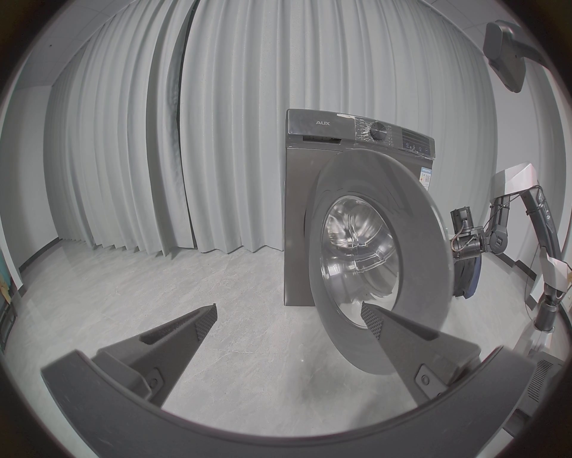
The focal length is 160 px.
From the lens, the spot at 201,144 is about 87 cm away.
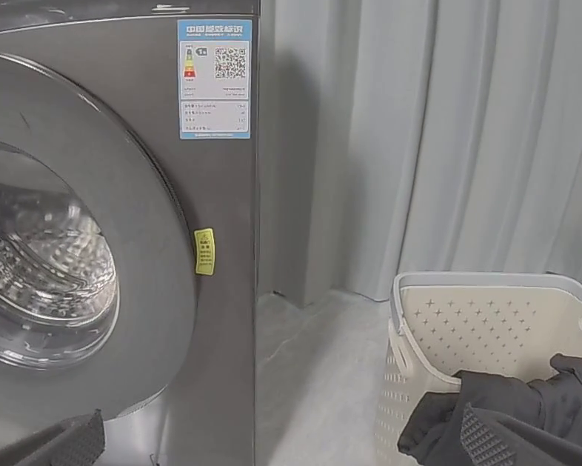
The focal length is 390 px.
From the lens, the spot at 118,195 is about 33 cm away.
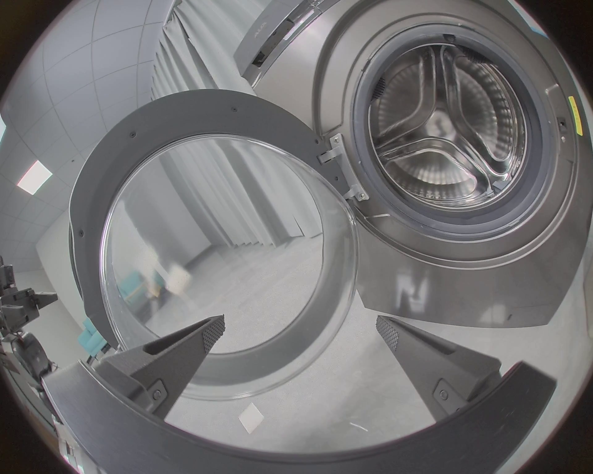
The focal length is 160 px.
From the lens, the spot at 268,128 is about 20 cm away.
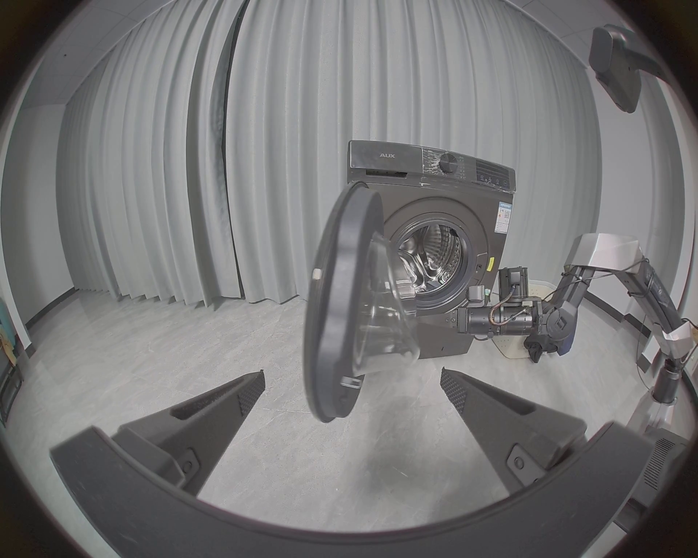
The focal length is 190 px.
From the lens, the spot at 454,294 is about 65 cm away.
